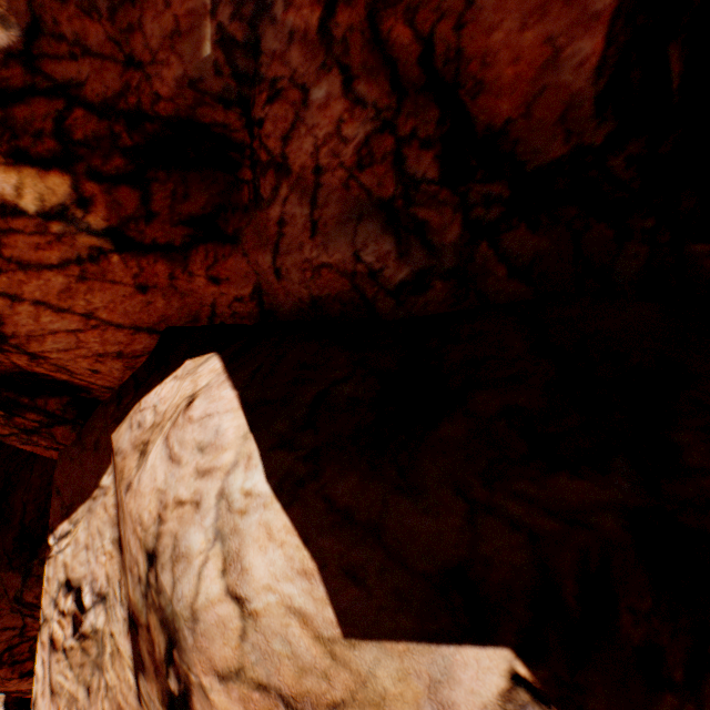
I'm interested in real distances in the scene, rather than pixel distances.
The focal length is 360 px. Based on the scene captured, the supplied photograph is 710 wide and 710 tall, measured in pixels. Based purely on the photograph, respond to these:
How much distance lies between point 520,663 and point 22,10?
8.07m

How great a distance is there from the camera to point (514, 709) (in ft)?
8.61

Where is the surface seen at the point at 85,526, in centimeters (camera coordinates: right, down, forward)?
(-499, 318, 659)

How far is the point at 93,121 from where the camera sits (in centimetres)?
454

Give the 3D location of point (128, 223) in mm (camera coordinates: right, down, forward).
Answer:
(-3270, -1895, 5117)

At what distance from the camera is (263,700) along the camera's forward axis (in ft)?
10.8

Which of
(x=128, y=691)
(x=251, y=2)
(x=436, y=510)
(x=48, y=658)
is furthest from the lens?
(x=48, y=658)

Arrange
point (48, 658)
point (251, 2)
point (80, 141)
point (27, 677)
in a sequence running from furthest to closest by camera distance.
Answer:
point (27, 677), point (48, 658), point (80, 141), point (251, 2)

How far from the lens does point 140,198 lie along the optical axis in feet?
16.7

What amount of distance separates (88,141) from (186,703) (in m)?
6.69

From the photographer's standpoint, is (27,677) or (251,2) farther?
(27,677)

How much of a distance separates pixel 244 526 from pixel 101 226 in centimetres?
448

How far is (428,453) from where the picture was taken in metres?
3.42

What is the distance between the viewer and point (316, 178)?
4.48m

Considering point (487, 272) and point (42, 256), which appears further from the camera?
point (42, 256)

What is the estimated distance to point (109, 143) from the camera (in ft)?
15.4

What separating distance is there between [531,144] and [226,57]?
3695 mm

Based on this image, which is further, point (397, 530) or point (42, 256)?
point (42, 256)

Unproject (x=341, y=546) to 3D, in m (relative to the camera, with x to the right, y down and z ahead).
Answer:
(-0.13, 1.73, 3.21)

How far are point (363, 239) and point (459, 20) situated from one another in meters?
2.31

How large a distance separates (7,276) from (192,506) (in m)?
4.16

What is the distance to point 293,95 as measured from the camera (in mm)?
4109

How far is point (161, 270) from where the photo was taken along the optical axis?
18.3ft
